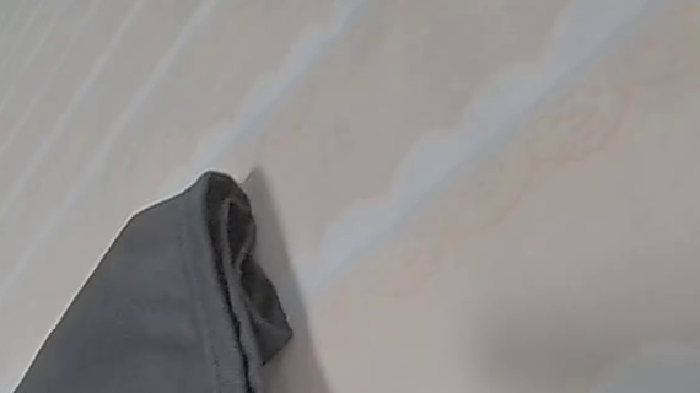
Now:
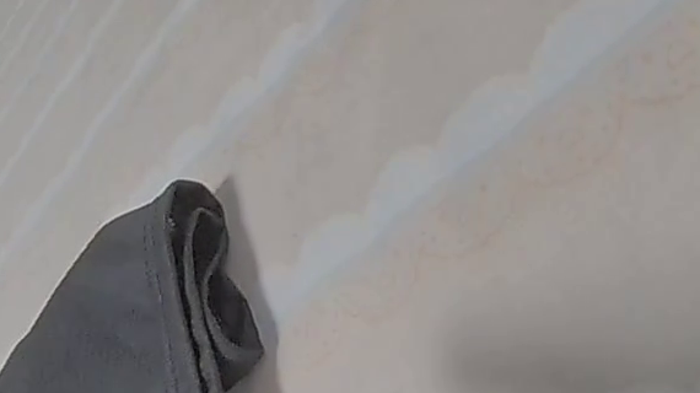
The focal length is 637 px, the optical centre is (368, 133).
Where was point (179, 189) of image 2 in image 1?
[211, 179]
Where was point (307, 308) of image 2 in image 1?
[333, 289]
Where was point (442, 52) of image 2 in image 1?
[457, 43]
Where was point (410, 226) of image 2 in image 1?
[431, 206]
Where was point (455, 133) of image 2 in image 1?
[471, 117]
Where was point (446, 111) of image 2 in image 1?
[462, 97]
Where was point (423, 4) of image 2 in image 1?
out of view
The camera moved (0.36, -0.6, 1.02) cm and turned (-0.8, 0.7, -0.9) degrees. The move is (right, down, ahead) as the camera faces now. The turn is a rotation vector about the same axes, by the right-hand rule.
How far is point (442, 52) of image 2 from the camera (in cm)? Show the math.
In image 1: (457, 43)
Lens distortion: small
Corrected for the turn = (457, 43) rotated by (0.8, -0.7, 0.9) degrees = (451, 35)
Parallax in y = 35 − 52 = -17 px
Pixels from centre = 35 − 133 = -98 px
Depth = (focal length × move down − pixels from centre × move ahead) / parallax = (637 × (-0.6) − (-98) × 1.02) / (-17) = (-382.2 − (-99.96)) / (-17) = -282.24 / (-17) = 16.6 cm
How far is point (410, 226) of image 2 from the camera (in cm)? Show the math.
In image 1: (431, 206)
Lens distortion: small
Corrected for the turn = (431, 206) rotated by (0.8, -0.7, 0.9) degrees = (422, 198)
Parallax in y = 198 − 226 = -28 px
Pixels from centre = 198 − 133 = 65 px
Depth = (focal length × move down − pixels from centre × move ahead) / parallax = (637 × (-0.6) − 65 × 1.02) / (-28) = (-382.2 − 66.3) / (-28) = -448.5 / (-28) = 16.0 cm
